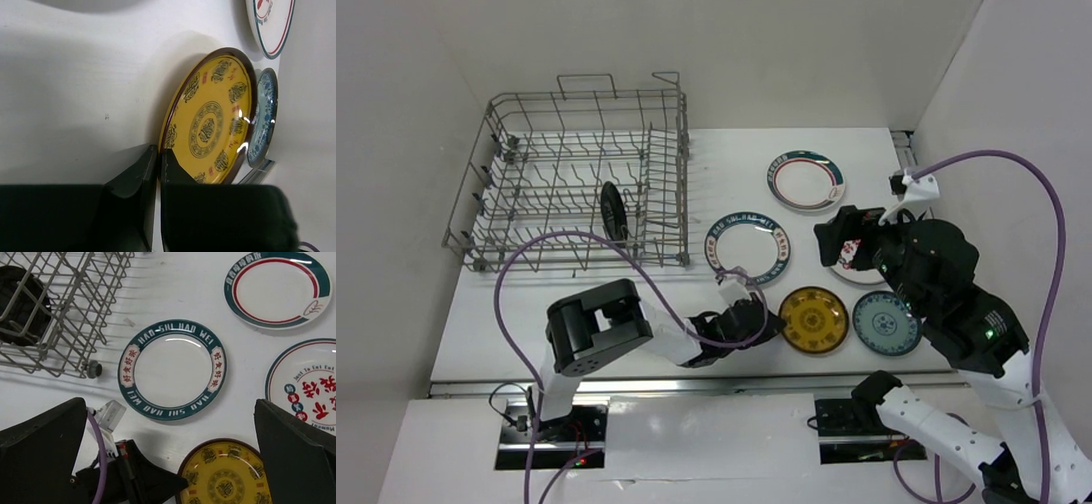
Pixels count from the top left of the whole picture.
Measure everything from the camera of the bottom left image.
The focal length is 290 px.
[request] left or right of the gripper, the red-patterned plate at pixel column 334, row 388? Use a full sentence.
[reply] For alignment with the red-patterned plate at pixel column 334, row 388, the direction of travel is right.
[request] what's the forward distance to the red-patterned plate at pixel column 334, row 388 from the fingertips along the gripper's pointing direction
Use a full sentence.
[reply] The red-patterned plate at pixel column 334, row 388 lies ahead of the gripper tips, along the gripper axis, by 19.9 centimetres.
